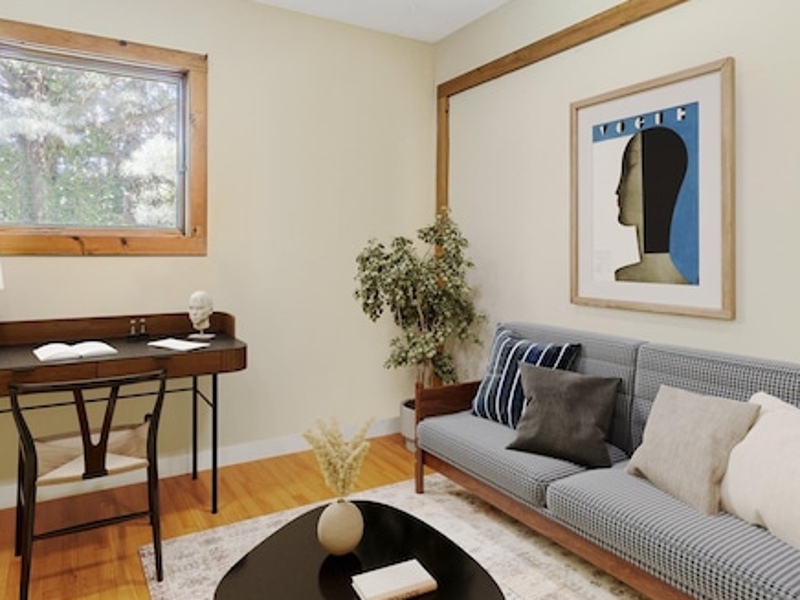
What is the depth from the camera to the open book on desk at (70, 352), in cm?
253.1
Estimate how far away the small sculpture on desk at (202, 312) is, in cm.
296.1
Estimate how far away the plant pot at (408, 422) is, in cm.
360.9
